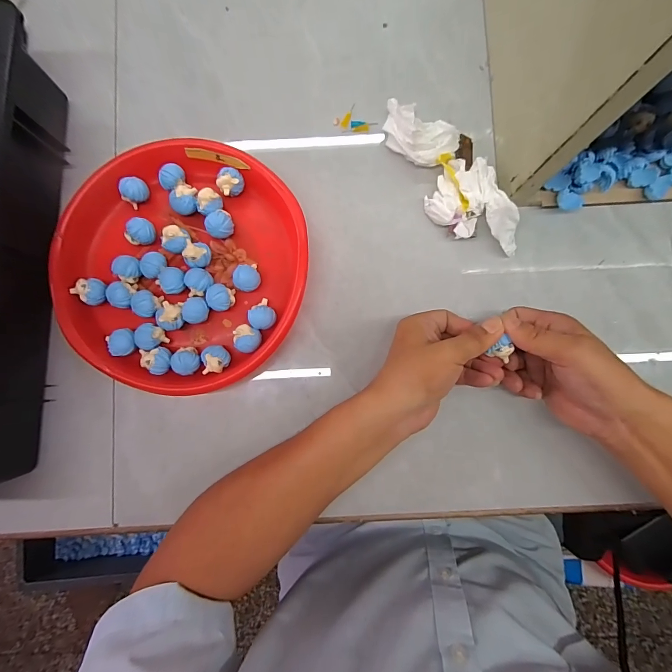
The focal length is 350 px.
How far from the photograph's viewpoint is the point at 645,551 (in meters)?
0.586

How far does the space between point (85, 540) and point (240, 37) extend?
1294 millimetres

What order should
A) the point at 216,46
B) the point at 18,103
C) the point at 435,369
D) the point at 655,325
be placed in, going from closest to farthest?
1. the point at 435,369
2. the point at 18,103
3. the point at 655,325
4. the point at 216,46

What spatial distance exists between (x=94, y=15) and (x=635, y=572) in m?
1.109

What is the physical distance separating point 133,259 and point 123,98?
20.3 centimetres

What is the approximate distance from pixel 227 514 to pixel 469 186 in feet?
1.248

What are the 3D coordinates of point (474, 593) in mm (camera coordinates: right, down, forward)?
(127, 236, 326)

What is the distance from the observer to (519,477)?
0.366 metres

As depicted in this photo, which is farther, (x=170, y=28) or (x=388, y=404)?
(x=170, y=28)

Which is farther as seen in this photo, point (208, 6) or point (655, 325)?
point (208, 6)

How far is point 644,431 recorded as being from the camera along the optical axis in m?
0.274

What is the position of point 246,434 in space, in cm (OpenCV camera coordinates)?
(-9.4, 10.4, 37.3)

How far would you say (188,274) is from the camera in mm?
357

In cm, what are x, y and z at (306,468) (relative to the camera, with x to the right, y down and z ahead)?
(-2.4, 10.8, 29.1)

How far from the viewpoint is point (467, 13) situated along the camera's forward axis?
0.405 m

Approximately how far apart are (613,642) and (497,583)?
106.7 centimetres

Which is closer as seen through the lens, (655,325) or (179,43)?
(655,325)

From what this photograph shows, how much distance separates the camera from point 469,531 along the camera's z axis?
1.458 feet

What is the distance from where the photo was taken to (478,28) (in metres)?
0.402

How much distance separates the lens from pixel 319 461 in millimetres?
292

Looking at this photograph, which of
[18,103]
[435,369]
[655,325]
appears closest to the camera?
[435,369]

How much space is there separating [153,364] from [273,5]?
42.8 cm

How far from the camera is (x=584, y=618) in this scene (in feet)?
3.286
